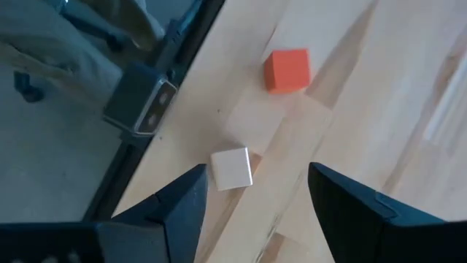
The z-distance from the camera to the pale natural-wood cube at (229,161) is 19 cm.
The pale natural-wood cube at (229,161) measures 3 cm across.
